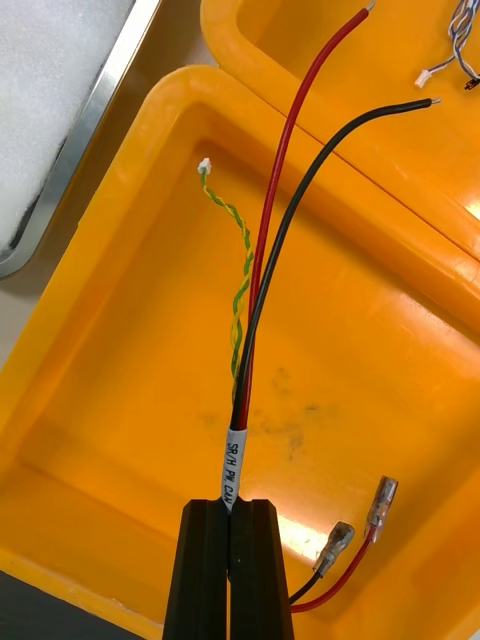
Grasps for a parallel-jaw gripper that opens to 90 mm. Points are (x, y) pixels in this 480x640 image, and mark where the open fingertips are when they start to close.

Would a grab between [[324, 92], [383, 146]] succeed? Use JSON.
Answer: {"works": true}

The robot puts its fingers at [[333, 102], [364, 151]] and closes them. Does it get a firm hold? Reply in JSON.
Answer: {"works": true}

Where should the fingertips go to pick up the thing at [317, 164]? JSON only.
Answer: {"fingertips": [[328, 112], [360, 150]]}

